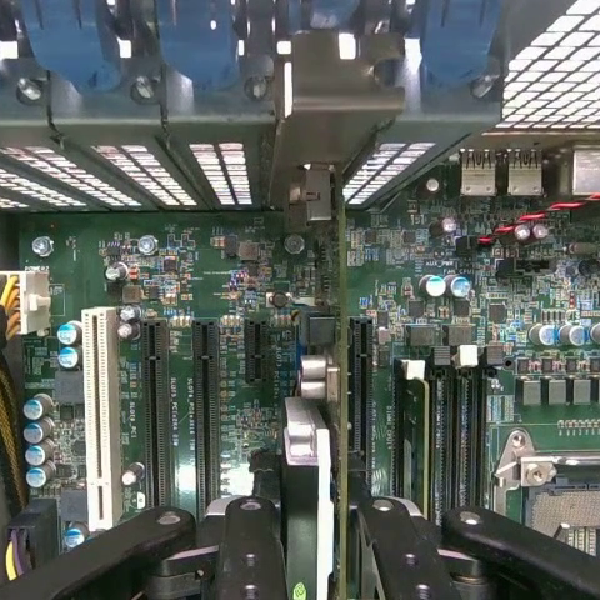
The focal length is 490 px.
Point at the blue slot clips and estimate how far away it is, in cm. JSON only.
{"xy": [199, 38], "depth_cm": 7.6}
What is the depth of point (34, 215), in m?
0.196
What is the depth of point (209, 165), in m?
0.122
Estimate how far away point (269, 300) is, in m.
0.199
